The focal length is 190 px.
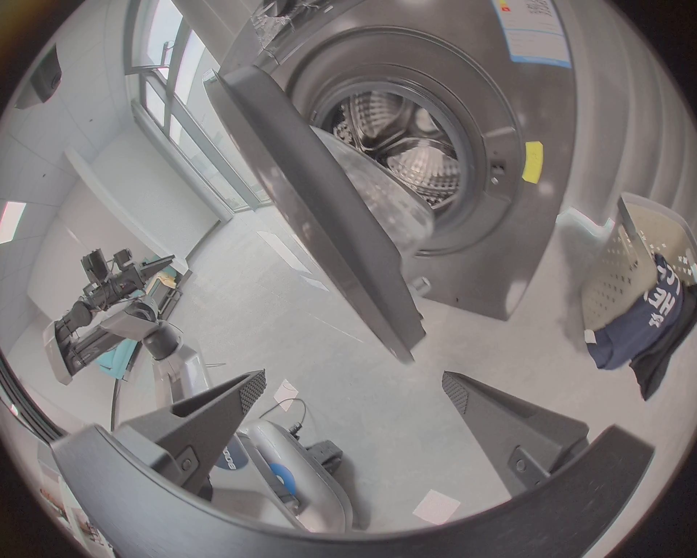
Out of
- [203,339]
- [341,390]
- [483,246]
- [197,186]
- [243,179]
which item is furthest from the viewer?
[197,186]

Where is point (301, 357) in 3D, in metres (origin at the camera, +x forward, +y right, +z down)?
(0.715, -0.189, 0.317)

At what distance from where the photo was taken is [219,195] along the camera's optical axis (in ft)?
8.792

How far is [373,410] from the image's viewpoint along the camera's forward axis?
1.618ft

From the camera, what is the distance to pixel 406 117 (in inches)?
16.73

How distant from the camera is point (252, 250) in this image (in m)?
1.592

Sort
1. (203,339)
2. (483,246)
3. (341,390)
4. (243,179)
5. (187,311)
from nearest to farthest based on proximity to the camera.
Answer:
(483,246), (341,390), (203,339), (187,311), (243,179)

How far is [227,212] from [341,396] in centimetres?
350.2

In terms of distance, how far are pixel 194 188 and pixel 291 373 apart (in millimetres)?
3671

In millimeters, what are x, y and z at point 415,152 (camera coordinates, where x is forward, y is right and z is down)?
(507, 209, -399)

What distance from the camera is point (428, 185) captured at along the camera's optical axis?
544 mm

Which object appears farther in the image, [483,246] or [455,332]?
[455,332]

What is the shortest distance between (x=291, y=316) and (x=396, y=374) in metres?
0.553

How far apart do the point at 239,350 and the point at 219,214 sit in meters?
3.099

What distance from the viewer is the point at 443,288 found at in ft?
1.661

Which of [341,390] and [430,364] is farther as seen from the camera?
[341,390]

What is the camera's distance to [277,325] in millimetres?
884

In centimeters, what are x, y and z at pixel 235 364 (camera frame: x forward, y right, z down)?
(85.2, -60.1, 45.4)

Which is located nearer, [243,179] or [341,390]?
[341,390]

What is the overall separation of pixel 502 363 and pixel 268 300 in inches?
43.30

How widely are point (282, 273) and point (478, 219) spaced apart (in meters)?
1.070

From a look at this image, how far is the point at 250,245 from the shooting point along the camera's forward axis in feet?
5.585

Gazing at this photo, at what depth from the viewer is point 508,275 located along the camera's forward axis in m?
0.318
